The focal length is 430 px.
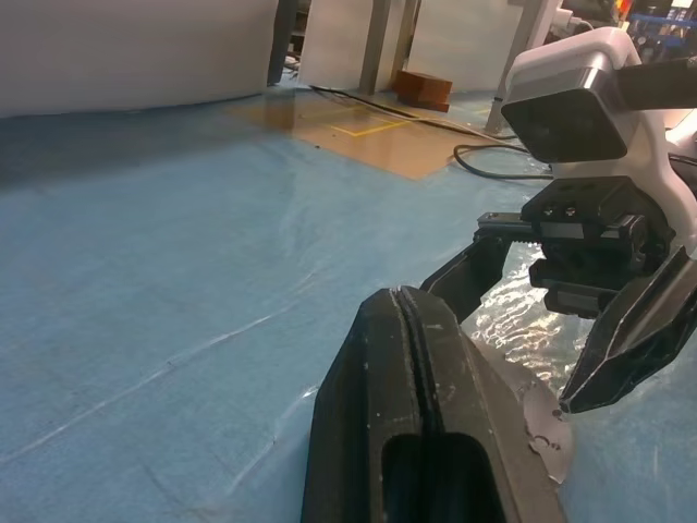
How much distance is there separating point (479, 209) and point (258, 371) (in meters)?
0.344

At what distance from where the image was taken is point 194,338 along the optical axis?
24.2 centimetres

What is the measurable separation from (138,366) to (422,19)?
43.37 inches

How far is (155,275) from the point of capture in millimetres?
287

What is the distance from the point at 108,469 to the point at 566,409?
0.172 meters

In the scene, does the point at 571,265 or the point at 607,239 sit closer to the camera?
the point at 607,239

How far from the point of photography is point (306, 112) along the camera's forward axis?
780 millimetres

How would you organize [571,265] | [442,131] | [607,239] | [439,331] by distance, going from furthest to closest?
[442,131]
[571,265]
[607,239]
[439,331]

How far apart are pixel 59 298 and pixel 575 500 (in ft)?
0.968

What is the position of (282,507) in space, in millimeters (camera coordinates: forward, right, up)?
(167, -26, -95)

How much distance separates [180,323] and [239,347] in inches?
1.60

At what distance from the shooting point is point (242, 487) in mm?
171

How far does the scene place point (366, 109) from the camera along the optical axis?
892 millimetres

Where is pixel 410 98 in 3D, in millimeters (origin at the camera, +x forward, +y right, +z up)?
(1006, 142, 395)

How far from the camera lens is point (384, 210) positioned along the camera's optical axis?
17.25 inches

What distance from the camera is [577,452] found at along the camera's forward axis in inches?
8.29

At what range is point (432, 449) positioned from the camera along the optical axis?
2.40 inches

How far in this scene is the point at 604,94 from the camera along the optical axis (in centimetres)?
15.0

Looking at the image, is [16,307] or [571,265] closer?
[571,265]

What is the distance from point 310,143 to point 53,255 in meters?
0.392

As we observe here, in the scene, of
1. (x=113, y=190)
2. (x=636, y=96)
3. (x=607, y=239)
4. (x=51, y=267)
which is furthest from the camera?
(x=113, y=190)

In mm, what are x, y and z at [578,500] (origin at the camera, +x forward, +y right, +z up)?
(188, 101, -104)

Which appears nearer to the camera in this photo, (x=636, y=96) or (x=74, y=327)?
(x=636, y=96)
